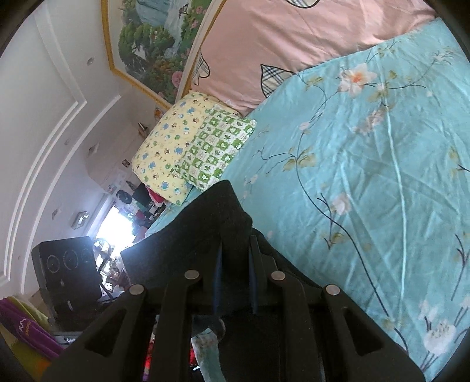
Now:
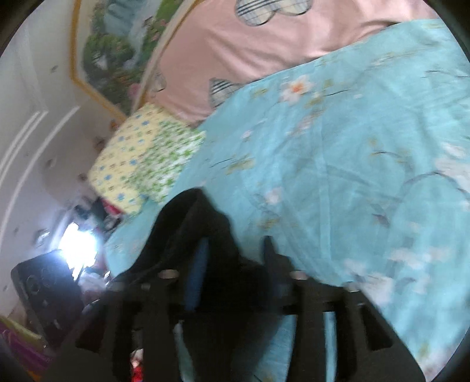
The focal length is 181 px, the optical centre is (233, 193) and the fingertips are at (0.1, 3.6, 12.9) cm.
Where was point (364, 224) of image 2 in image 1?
[446, 259]
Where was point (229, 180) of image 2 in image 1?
[288, 177]
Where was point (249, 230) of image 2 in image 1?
[311, 242]
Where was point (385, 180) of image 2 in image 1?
[465, 206]
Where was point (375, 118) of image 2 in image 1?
[451, 124]
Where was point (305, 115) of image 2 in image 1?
[371, 110]
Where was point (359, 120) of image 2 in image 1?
[435, 124]
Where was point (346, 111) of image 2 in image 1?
[418, 111]
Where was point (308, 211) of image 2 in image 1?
[383, 230]
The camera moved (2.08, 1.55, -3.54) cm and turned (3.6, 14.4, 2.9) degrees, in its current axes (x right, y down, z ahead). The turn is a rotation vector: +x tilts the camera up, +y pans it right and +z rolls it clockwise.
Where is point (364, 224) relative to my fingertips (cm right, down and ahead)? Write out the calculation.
In image 1: (446, 259)
Lens distortion: too large to triangulate
Depth by eye ≈ 11.0 cm
Right of the camera ≈ 10.0 cm
Down from the camera ≈ 2.4 cm
Offset = (right, down, depth) - fingertips = (10.0, 2.4, 11.0) - (0.1, 3.6, 12.9) = (9.9, -1.2, -1.9) cm
If I closed now, would that point be between the fingertips? no
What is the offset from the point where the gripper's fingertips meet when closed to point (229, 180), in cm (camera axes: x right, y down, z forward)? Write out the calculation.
In image 1: (288, 177)
Lens distortion: too large to triangulate
Depth by eye ≈ 35.8 cm
Right of the camera = (x - centre x) · depth / focal length = (229 - 233) · 35.8 / 181 = -0.8 cm
Down from the camera = (y - centre y) · depth / focal length = (180 - 193) · 35.8 / 181 = -2.6 cm
Offset = (right, down, depth) - fingertips = (-0.8, -2.6, 35.8) - (0.1, 3.6, 12.9) = (-0.9, -6.2, 22.9) cm
If I closed now, would that point be between the fingertips? no
